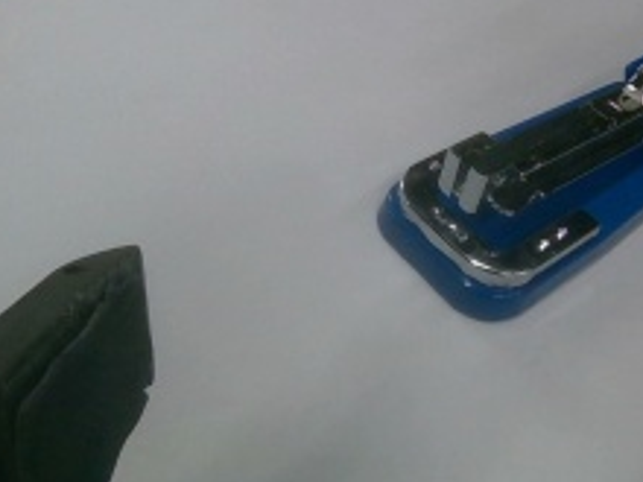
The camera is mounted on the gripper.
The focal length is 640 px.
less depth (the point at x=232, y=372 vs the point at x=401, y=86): the point at x=232, y=372
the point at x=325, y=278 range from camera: 196 mm
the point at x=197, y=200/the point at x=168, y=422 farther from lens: the point at x=197, y=200
